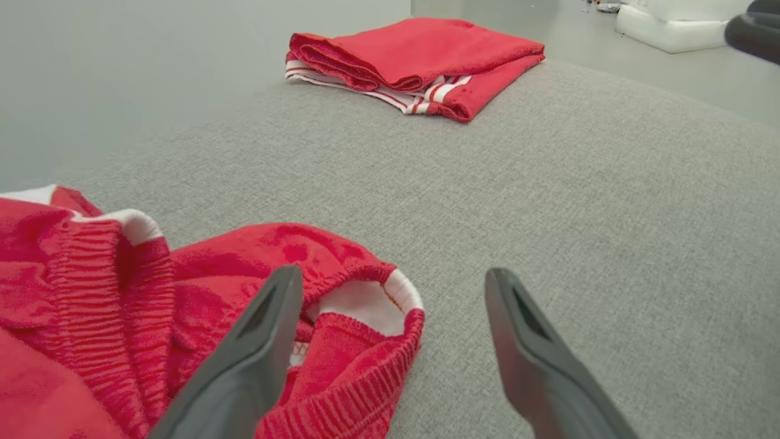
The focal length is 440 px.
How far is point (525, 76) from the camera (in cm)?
43.8
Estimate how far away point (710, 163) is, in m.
0.330
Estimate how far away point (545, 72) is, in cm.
45.0
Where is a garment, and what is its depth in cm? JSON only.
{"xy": [431, 64], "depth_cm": 39.0}
